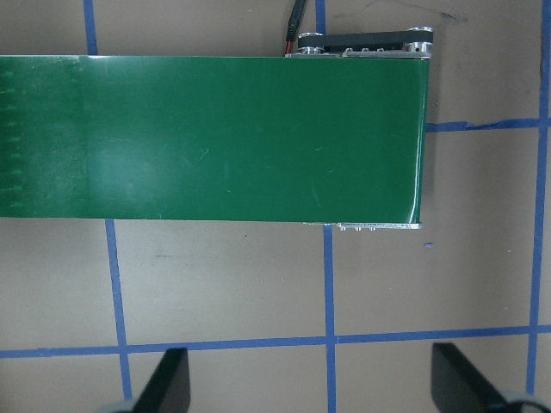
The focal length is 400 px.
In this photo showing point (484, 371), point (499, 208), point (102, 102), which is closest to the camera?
point (102, 102)

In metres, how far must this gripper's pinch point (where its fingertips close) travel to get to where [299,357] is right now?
0.33

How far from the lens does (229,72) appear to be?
35.2 centimetres

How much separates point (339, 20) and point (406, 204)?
202mm

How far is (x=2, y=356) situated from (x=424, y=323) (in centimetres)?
49.4

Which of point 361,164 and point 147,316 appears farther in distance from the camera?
point 147,316

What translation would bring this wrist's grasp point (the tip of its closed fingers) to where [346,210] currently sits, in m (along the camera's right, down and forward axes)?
(0.050, -0.054, 0.209)

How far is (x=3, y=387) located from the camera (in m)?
0.47

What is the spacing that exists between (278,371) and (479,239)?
0.898ft

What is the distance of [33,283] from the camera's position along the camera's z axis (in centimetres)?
45.0

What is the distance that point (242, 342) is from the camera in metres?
0.46

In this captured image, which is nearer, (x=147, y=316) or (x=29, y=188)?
(x=29, y=188)

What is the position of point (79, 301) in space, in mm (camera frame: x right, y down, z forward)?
(-229, 112, 453)

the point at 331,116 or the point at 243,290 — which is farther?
the point at 243,290

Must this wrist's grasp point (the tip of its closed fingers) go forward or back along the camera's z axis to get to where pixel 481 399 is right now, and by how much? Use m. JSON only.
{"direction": "back", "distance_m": 0.050}

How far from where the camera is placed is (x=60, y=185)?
366 millimetres

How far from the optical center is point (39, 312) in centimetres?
45.5

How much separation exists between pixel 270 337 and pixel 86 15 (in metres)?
0.40

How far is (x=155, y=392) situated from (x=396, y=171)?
11.82 inches

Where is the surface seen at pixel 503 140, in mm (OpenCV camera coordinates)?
(239, -68, 427)

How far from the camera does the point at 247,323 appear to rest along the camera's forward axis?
1.498ft

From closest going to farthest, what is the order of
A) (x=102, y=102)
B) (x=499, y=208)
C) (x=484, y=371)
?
(x=102, y=102), (x=499, y=208), (x=484, y=371)

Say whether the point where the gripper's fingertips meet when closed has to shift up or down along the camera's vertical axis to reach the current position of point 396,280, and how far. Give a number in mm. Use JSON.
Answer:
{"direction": "down", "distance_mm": 27}

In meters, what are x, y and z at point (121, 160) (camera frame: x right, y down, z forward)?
(-0.145, -0.040, 0.364)

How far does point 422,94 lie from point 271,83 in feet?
0.44

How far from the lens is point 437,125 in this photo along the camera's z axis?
424 mm

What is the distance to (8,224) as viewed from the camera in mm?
441
